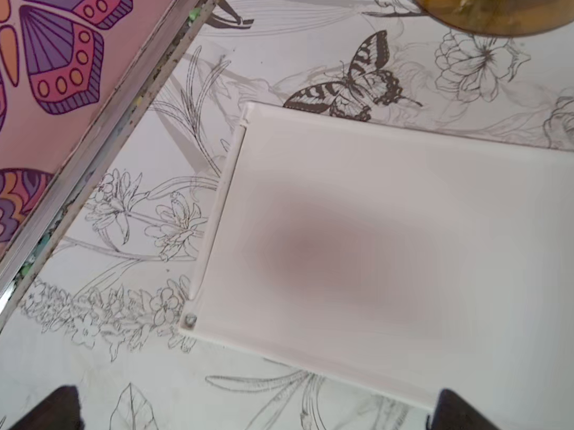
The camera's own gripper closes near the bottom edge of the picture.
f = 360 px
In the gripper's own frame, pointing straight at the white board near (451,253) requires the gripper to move down.
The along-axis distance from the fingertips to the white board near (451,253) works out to 11 cm.
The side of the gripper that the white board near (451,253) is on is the right.
